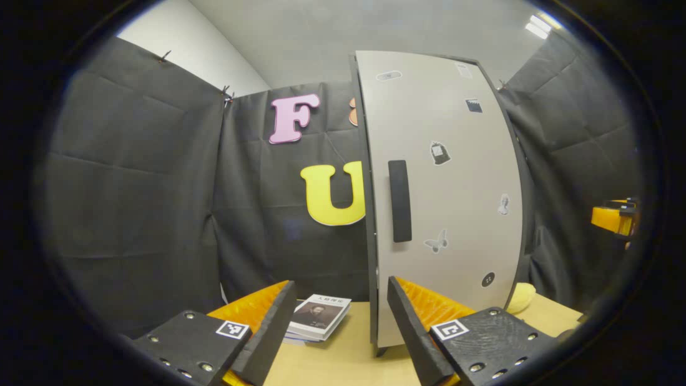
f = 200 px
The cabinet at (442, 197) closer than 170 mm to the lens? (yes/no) no
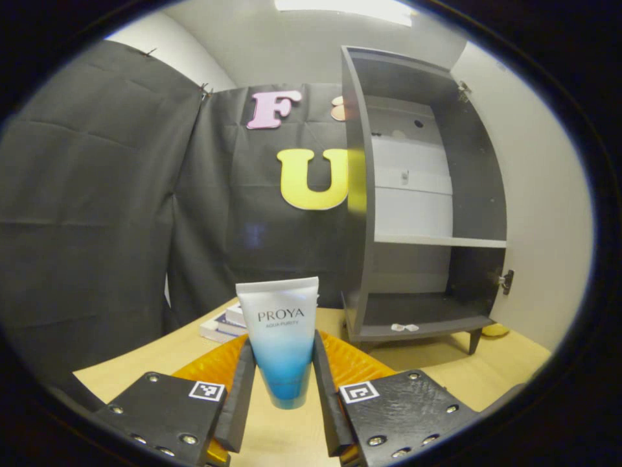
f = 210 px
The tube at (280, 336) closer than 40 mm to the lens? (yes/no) no
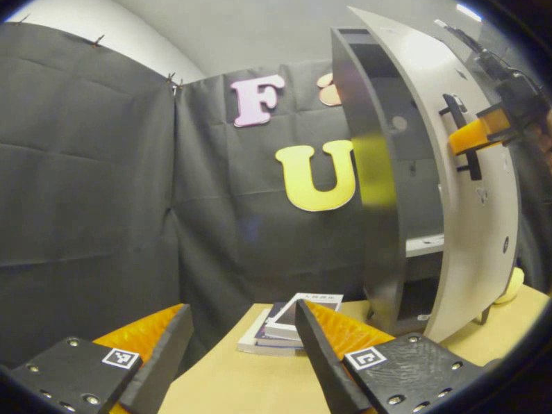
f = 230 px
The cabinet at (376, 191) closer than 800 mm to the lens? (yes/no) yes
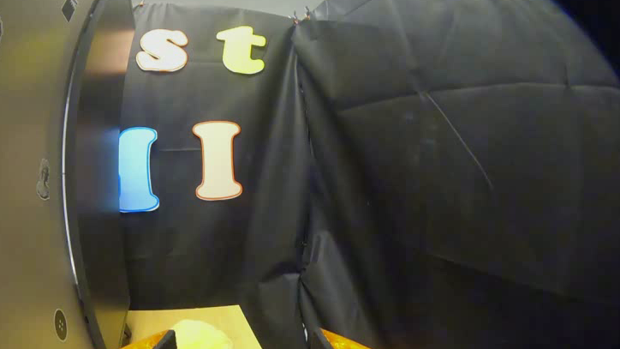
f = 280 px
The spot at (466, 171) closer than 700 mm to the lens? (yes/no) yes
